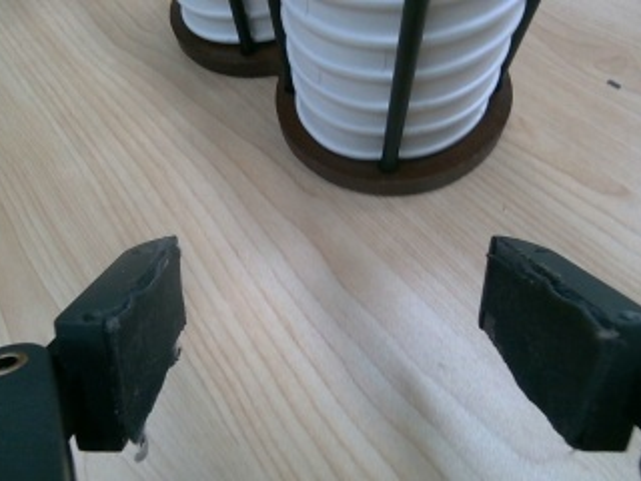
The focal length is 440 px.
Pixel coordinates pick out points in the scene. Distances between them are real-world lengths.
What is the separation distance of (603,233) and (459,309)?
0.07m

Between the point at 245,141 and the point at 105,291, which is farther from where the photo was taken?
the point at 245,141

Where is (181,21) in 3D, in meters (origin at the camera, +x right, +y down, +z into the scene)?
(-0.078, -0.122, 0.238)

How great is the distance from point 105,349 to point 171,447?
0.11 meters

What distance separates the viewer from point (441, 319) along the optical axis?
0.17 metres

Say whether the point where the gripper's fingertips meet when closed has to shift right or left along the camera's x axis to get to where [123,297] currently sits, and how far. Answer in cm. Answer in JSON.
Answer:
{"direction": "left", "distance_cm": 3.5}

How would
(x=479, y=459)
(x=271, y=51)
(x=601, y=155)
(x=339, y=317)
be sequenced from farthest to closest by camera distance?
1. (x=271, y=51)
2. (x=601, y=155)
3. (x=339, y=317)
4. (x=479, y=459)

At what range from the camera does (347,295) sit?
6.78 inches

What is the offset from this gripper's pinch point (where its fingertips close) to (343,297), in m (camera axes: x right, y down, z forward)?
(0.006, 0.016, 0.059)

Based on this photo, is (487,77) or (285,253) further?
(285,253)

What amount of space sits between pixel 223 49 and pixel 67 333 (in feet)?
0.66

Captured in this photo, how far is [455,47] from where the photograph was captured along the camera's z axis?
13.6 centimetres

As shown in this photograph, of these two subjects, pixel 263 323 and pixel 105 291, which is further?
pixel 263 323

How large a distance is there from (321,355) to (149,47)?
0.21m

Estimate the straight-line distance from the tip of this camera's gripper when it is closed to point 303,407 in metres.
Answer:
0.07

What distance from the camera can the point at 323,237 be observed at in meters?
0.18

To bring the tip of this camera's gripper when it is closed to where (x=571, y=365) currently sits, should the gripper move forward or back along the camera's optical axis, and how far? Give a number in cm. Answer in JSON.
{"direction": "back", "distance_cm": 3.9}

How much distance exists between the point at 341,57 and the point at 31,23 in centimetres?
24.7

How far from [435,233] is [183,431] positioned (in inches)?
4.85

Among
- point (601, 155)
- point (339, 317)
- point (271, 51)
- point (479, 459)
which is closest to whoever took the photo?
point (479, 459)

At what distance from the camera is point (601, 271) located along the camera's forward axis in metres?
0.17

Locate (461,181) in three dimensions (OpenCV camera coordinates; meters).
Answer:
(0.061, -0.026, 0.192)

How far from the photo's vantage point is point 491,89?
172mm

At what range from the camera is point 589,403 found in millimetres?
71

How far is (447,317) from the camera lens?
166 mm

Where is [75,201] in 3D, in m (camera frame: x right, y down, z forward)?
(-0.119, -0.019, 0.204)

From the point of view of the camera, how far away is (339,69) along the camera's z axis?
5.80 inches
